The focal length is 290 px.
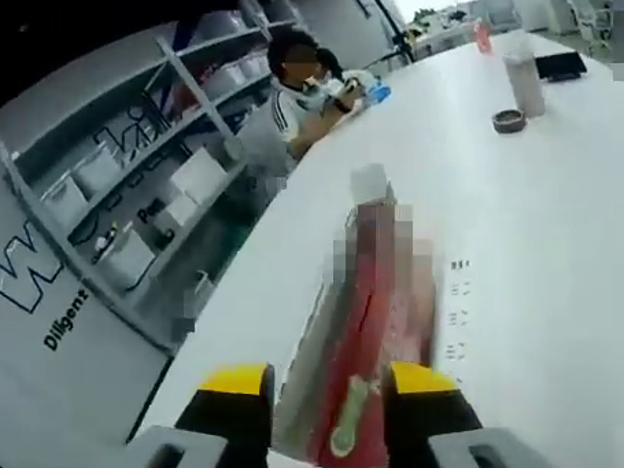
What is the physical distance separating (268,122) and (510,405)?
1485 mm

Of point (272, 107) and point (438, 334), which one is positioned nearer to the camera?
point (438, 334)

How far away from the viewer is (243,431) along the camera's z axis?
0.07 meters

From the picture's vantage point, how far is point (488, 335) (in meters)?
0.26

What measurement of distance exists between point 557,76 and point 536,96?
0.24 m

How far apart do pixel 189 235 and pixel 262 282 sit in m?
2.01

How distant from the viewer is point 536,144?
412 millimetres

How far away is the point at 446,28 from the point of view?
2466 millimetres

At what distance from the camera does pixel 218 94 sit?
253.5 cm

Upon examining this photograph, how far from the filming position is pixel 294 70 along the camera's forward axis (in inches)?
51.09

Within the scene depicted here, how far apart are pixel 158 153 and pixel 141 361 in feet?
5.92

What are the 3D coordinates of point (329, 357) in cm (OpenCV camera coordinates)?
(1.0, 7.5, 16.4)

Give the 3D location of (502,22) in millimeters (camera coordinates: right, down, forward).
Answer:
(2573, -2986, 2558)

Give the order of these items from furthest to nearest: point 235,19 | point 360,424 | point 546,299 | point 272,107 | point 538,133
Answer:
point 235,19 → point 272,107 → point 538,133 → point 546,299 → point 360,424

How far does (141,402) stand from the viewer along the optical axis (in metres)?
1.71

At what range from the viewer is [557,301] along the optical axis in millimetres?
226

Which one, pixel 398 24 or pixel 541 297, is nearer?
pixel 541 297

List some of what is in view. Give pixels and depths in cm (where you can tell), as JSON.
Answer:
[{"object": "cup", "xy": [524, 83], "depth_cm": 42.7}, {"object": "desk", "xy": [594, 258]}, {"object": "box", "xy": [366, 354], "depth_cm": 18.6}]
